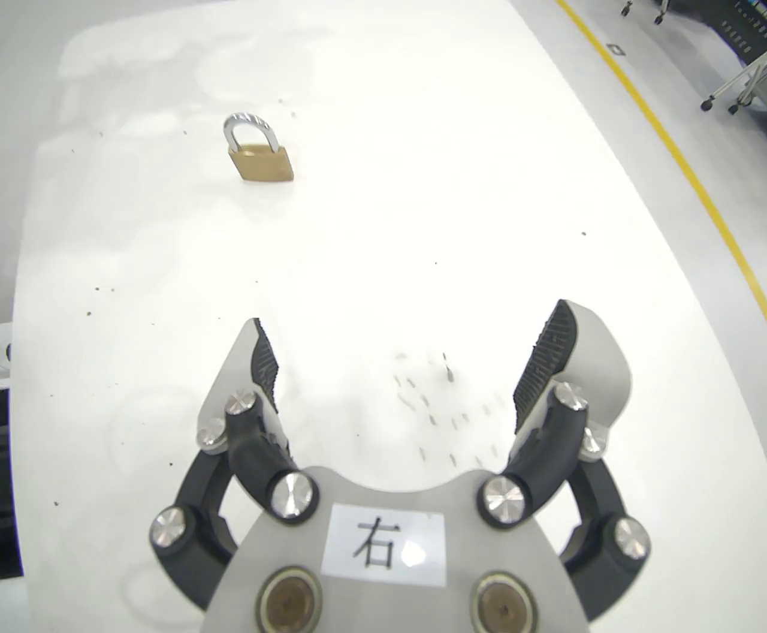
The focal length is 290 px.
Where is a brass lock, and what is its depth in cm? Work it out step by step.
Location: (262, 163)
Opposite edges: (238, 113), (272, 182)
Size in the image = sqrt((272 - 238)^2 + (182 - 113)^2) = 77 px
True size ≈ 5.8 cm
Distance = focal length * true size / size in the image = 290 * 5.8 / 77 = 21.8 cm
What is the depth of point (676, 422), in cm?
21.3
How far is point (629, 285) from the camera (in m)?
0.251
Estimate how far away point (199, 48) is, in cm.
31.4
